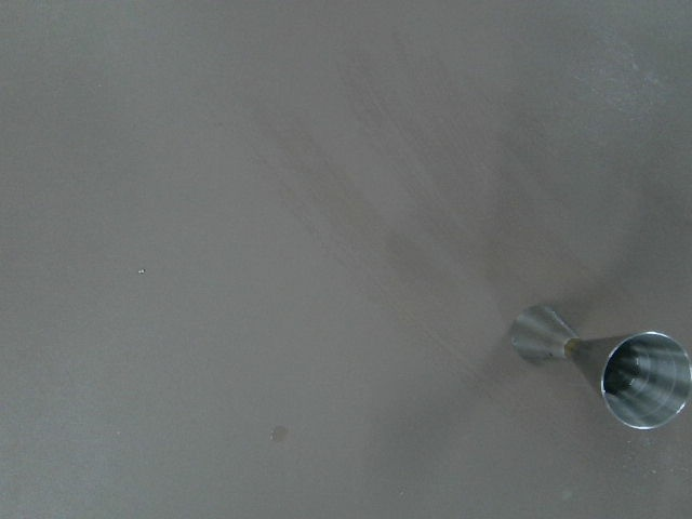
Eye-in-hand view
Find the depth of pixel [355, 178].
34 cm
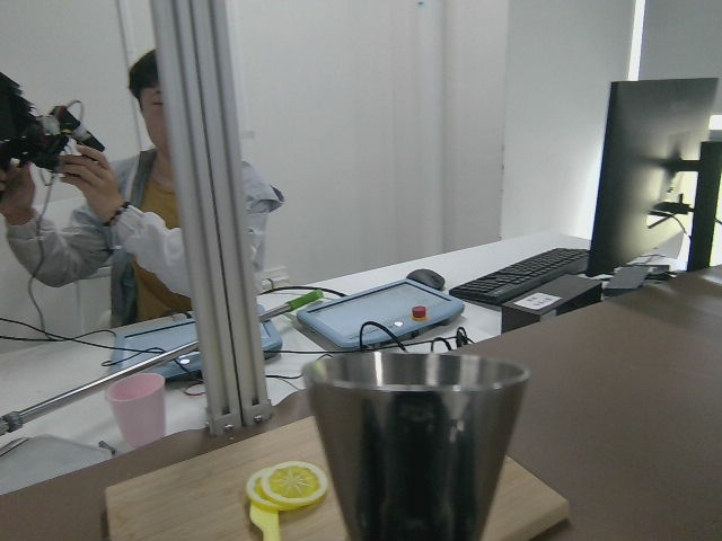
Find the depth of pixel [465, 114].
244 cm
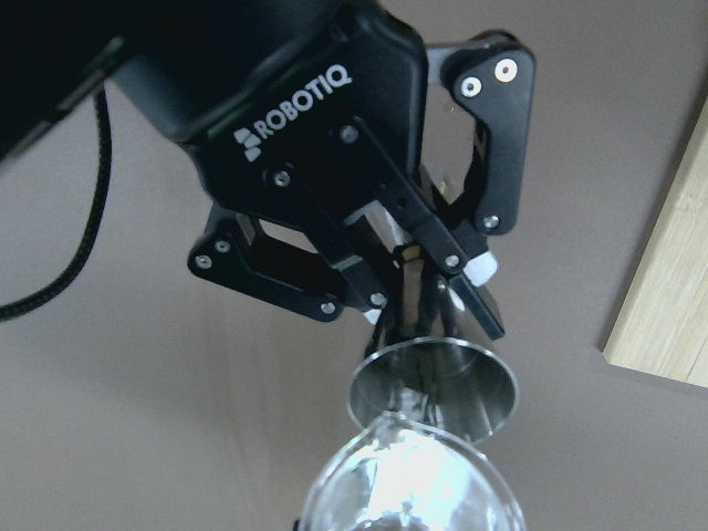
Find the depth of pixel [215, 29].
12 cm
